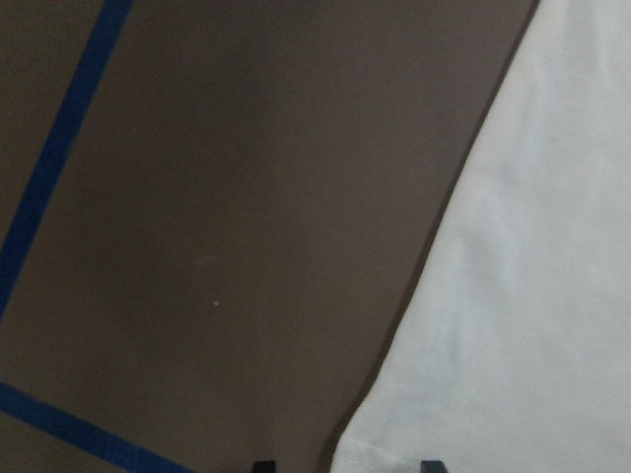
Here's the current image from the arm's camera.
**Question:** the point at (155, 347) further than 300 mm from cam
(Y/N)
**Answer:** N.

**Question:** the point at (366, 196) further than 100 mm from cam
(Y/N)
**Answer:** Y.

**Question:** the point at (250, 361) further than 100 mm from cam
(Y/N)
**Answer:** Y.

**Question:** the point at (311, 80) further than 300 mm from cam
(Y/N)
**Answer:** N.

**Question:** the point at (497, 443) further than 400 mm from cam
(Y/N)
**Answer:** N.

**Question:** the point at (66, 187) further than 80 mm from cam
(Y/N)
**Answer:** Y.

